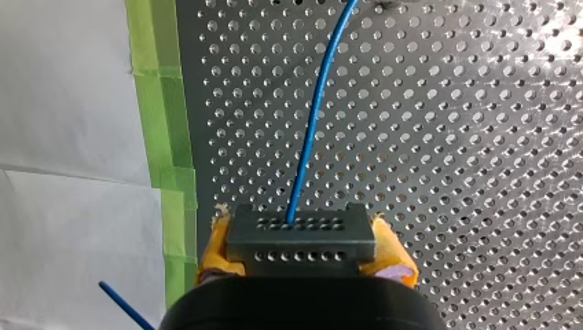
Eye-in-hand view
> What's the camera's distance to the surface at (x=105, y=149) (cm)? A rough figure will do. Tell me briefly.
45 cm, roughly.
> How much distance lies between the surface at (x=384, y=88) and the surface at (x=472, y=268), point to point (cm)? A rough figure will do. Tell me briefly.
My estimate is 20 cm.
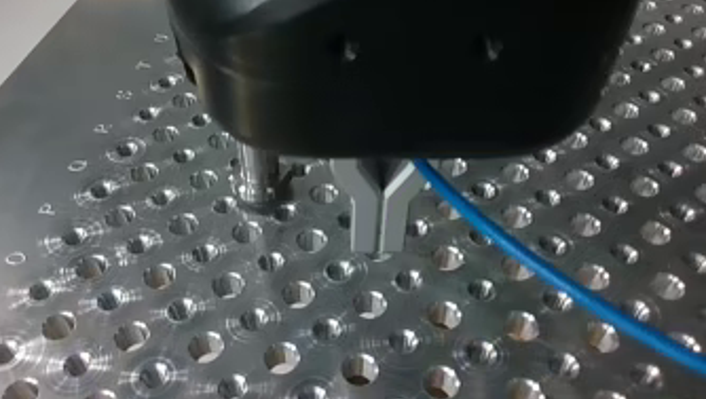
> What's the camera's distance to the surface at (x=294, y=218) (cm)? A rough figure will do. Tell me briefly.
20 cm, roughly.
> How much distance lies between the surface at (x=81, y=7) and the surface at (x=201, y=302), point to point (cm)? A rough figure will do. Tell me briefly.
My estimate is 18 cm.
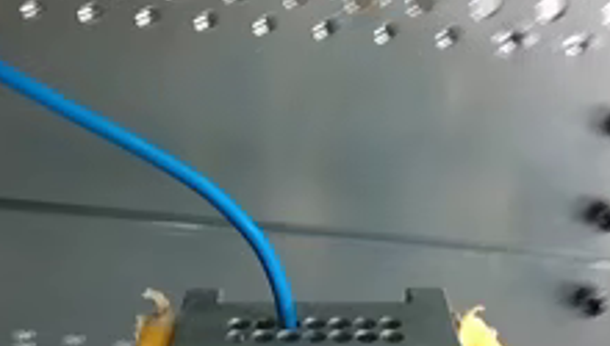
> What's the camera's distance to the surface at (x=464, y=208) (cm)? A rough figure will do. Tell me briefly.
29 cm, roughly.
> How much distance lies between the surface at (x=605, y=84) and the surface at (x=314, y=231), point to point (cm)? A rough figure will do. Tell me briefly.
My estimate is 11 cm.
